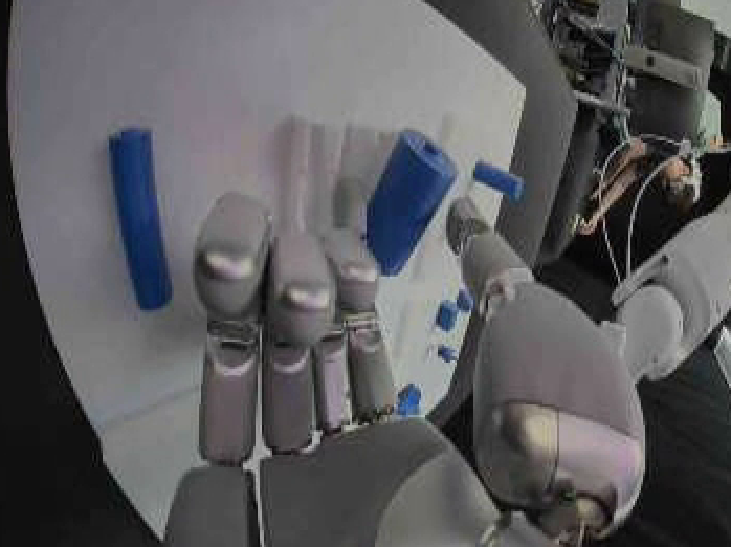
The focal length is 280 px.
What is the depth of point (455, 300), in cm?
30.3
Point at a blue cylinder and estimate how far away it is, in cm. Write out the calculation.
Location: (409, 193)
Edge pixels: (375, 191), (431, 219)
Size in pixels = sqrt((431 - 375)**2 + (219 - 191)**2) = 63 px
Actual size ~ 3.1 cm
Depth = focal length * actual size / size in pixels = 280 * 3.1 / 63 = 13.8 cm
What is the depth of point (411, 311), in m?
0.241
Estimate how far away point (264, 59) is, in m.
0.092
